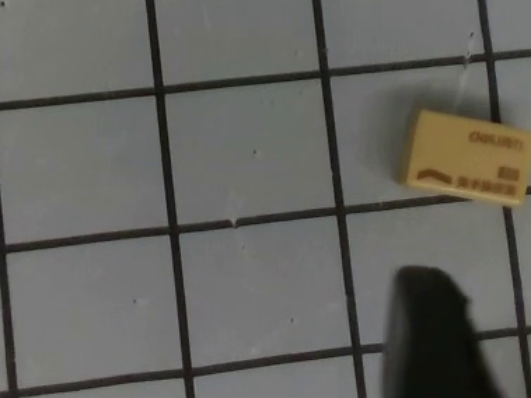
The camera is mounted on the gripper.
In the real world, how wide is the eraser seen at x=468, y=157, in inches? 0.9 inches.
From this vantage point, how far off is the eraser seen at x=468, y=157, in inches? 9.1 inches.
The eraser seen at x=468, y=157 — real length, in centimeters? 3.4 centimeters.
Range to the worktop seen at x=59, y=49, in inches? 9.4 inches.
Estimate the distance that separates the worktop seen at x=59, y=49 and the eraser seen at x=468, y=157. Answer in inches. 4.6 inches.
